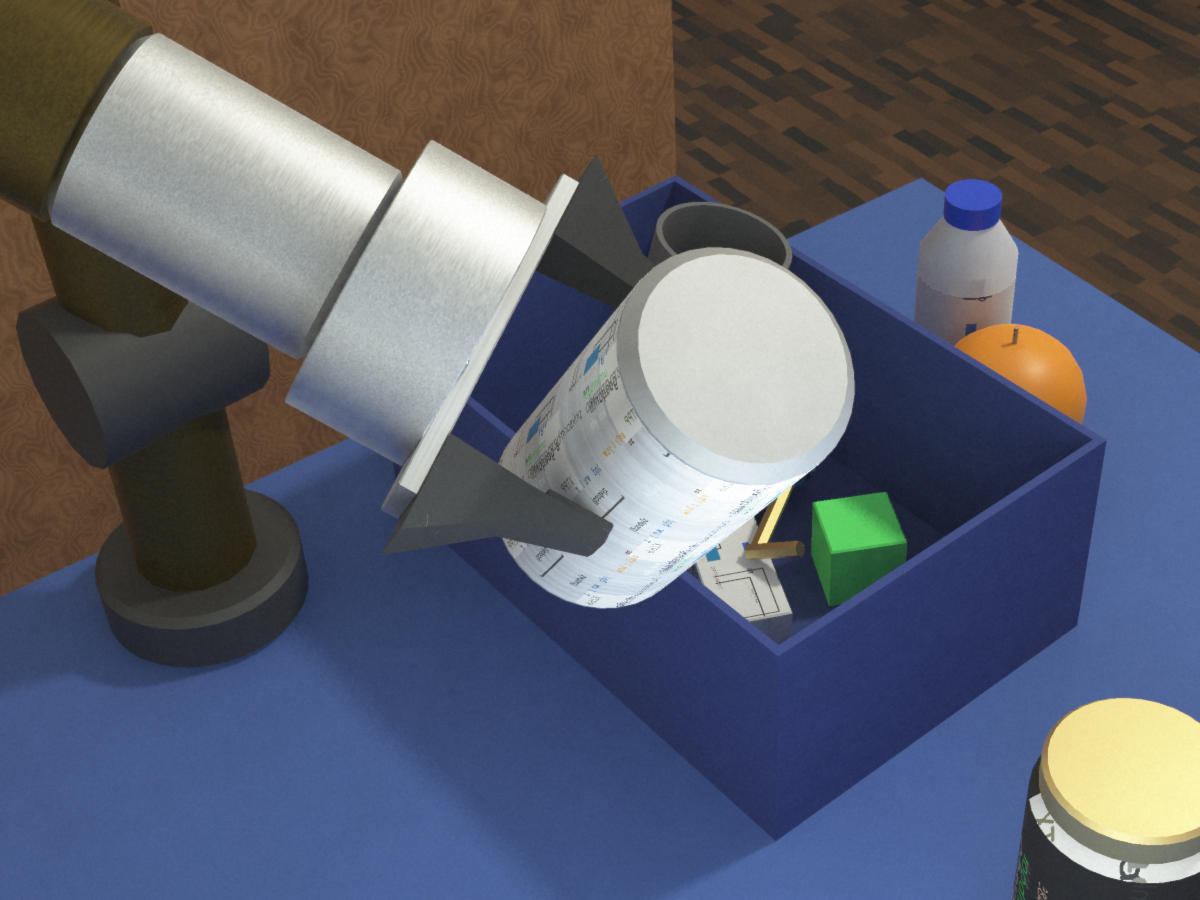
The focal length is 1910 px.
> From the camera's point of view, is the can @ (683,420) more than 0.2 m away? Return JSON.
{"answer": true}
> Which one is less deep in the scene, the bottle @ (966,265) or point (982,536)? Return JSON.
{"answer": "point (982,536)"}
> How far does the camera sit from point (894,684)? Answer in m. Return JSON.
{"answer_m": 0.845}
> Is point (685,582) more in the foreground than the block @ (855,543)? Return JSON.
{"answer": true}
